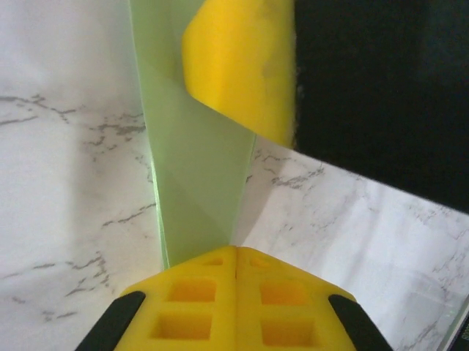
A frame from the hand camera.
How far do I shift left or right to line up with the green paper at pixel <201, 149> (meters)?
Left: 0.010m
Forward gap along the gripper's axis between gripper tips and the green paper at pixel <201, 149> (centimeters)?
0.7cm
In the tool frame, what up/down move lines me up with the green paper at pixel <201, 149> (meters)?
Up: 0.038m
